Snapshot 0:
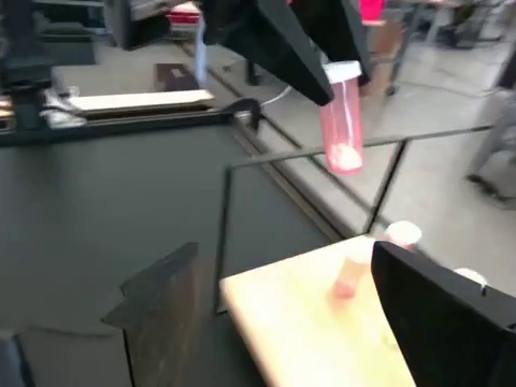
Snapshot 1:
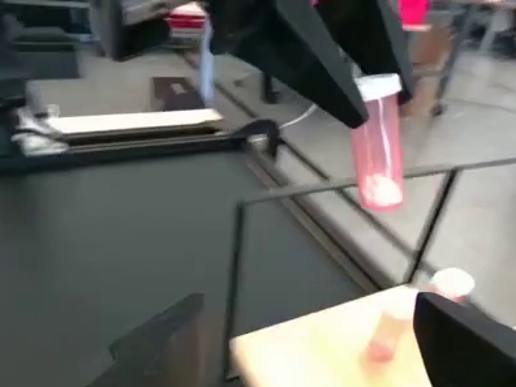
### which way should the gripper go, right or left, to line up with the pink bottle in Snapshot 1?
right

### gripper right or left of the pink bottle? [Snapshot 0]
left

